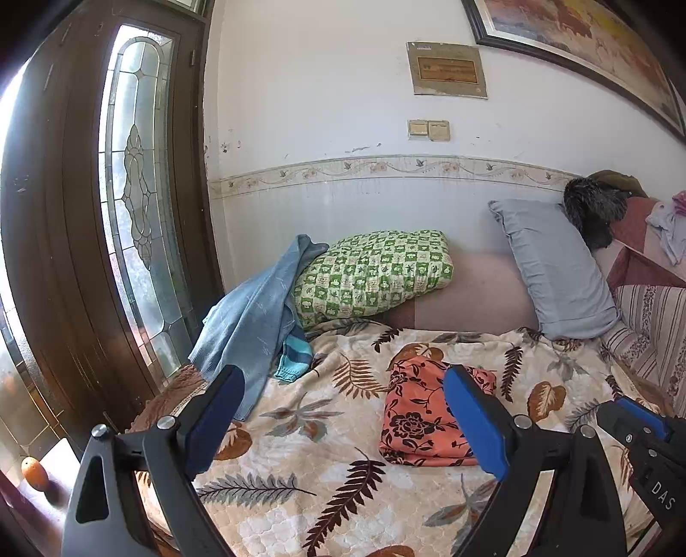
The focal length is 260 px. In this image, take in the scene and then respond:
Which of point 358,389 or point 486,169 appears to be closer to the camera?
point 358,389

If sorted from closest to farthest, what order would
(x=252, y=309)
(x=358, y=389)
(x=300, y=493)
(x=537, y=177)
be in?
(x=300, y=493), (x=358, y=389), (x=252, y=309), (x=537, y=177)

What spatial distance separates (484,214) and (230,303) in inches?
40.46

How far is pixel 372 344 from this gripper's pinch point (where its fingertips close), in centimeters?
64.2

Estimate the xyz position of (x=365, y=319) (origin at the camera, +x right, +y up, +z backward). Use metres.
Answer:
(0.072, -0.076, -0.816)

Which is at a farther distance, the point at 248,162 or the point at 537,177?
the point at 248,162

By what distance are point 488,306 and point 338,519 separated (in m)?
0.745

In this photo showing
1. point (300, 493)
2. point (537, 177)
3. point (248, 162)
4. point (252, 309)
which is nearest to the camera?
point (300, 493)

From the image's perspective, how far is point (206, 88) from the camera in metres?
0.900

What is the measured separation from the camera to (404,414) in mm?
443

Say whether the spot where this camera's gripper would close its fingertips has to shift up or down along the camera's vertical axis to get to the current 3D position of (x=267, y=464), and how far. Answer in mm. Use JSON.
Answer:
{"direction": "down", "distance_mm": 270}

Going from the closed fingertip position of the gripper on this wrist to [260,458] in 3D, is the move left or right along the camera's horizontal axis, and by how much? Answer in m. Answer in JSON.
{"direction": "left", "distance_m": 0.151}

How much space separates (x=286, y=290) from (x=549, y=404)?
2.547 feet

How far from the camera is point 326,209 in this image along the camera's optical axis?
1109 millimetres

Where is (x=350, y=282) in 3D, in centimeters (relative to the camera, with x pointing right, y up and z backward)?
(2.5, 3.8, -78.6)

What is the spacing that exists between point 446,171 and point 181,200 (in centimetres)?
114.7

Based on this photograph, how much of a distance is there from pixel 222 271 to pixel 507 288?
4.242 ft

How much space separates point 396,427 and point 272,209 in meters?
1.075

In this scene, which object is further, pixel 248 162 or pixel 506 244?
pixel 248 162

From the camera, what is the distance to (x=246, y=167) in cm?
111.5

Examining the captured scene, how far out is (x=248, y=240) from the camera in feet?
4.137

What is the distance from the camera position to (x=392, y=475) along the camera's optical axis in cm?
36.6

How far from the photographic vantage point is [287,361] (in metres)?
0.683

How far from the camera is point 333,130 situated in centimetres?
97.2

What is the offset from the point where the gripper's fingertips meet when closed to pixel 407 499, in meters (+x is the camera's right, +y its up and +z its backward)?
(0.105, -0.292, -0.186)

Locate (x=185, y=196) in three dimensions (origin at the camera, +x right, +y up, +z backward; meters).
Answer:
(-0.714, 0.451, -0.984)

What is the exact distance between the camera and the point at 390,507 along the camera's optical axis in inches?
12.06
